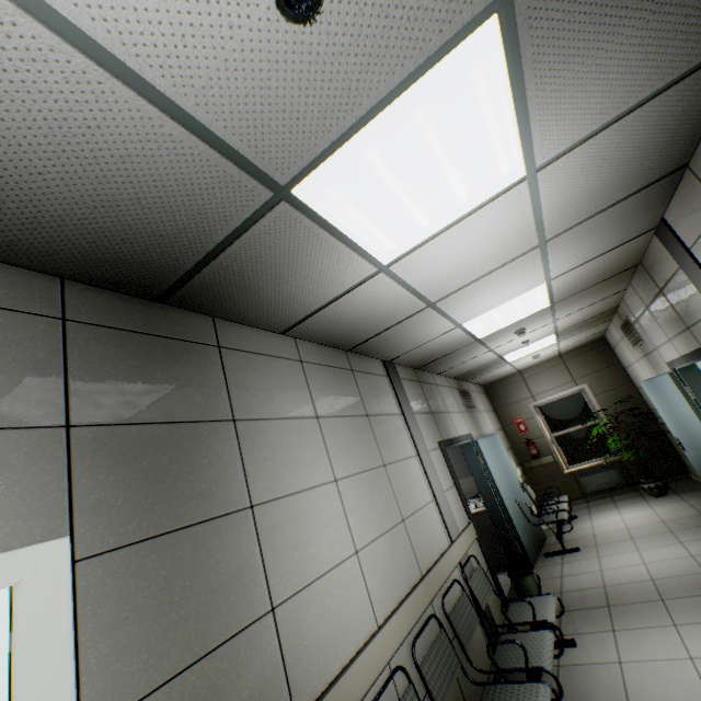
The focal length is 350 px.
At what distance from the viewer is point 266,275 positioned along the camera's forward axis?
206 centimetres

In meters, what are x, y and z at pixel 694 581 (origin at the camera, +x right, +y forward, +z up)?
(3.66, 3.72, -2.45)

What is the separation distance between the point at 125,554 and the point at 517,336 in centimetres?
552

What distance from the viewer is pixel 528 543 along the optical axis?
5.67m

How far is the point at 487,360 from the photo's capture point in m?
6.53

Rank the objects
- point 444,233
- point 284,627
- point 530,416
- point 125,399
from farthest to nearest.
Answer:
point 530,416, point 444,233, point 284,627, point 125,399

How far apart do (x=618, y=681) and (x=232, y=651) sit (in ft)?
10.5

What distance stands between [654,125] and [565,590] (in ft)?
16.6

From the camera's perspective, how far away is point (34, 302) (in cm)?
148

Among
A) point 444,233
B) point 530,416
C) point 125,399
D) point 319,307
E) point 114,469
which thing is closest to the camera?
point 114,469

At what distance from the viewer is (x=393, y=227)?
2023 mm

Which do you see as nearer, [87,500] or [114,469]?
[87,500]

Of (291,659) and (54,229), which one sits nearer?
(54,229)

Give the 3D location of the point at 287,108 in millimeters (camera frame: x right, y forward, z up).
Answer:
(-221, 1230, 848)

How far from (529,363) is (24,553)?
903cm

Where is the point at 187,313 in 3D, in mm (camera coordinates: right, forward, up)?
(-992, 2137, 224)

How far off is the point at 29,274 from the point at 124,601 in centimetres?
138

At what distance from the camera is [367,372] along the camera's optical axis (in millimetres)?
3871

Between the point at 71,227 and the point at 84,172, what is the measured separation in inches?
11.1

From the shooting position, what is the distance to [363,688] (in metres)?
1.89

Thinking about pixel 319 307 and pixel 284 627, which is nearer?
pixel 284 627

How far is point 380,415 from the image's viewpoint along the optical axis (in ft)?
12.0

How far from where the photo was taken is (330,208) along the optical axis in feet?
5.68
